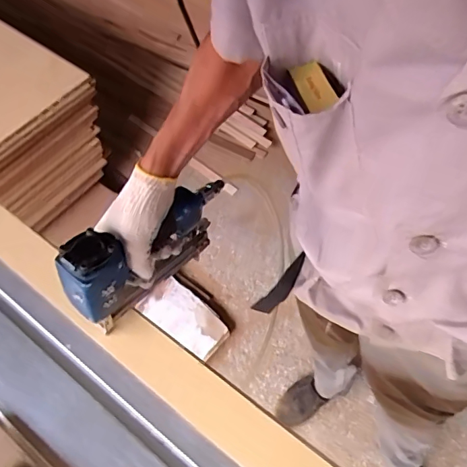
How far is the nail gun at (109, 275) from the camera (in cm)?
58.7
